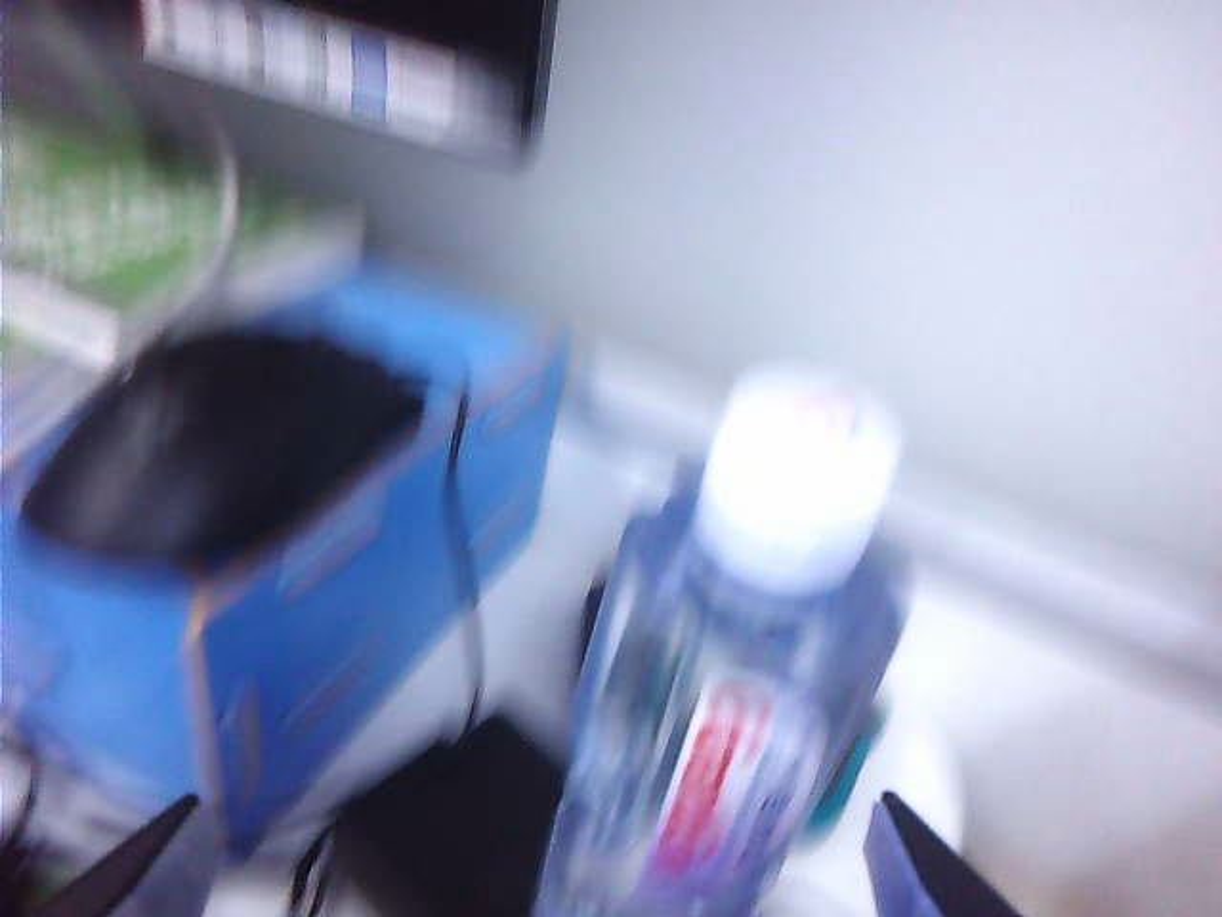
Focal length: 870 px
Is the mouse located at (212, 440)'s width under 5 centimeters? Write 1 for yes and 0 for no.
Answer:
0
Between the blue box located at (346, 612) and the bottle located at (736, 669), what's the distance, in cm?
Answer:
17.4 centimeters
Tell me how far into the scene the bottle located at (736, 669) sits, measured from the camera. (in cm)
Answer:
15.6 centimeters
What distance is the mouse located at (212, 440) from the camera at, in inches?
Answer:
9.6 inches
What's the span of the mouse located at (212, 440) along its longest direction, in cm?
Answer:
10.0 centimeters
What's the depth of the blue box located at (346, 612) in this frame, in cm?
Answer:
28.9 centimeters
